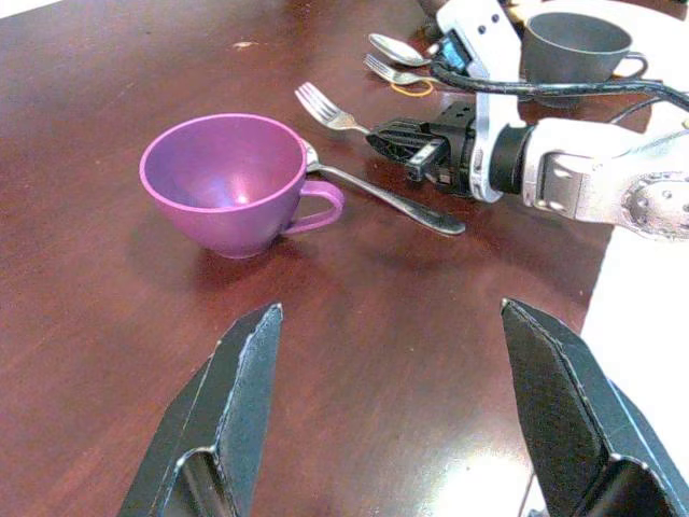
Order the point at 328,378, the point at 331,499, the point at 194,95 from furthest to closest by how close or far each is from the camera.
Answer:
the point at 194,95, the point at 328,378, the point at 331,499

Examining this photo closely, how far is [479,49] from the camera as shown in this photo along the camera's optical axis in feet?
0.88

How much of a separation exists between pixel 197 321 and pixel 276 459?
0.312 feet

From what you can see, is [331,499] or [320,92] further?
[320,92]

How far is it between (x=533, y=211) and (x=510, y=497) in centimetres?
21.4

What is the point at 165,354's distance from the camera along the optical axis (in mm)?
252

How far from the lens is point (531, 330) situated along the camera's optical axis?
0.305 ft

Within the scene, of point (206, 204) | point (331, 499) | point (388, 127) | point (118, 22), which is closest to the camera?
point (331, 499)

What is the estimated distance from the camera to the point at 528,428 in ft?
0.30

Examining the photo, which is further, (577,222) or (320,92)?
(320,92)

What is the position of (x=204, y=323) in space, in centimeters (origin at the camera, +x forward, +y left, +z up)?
(26.7, 8.8, -4.0)

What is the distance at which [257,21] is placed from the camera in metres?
0.57

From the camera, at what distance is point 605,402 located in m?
0.07

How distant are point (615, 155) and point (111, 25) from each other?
577 mm

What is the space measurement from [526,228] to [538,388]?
27.1 cm

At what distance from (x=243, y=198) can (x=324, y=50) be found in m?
0.29

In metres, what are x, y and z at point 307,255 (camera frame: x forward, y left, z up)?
(0.310, 0.029, 0.001)

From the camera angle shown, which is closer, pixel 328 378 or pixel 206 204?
pixel 328 378

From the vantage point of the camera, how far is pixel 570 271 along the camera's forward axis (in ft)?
1.01

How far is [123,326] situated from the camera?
0.26m

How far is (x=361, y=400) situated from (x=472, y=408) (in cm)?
6.2

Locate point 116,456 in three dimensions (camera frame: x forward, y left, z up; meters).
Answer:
(0.216, 0.114, -0.098)

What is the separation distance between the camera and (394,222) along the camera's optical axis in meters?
0.34
